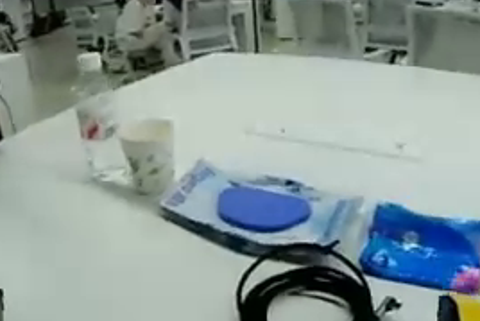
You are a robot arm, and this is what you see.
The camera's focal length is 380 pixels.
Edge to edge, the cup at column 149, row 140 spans 6 centimetres.
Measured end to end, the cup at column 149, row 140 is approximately 10 centimetres.
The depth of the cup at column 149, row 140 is 44 centimetres.
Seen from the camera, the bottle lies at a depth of 48 centimetres.
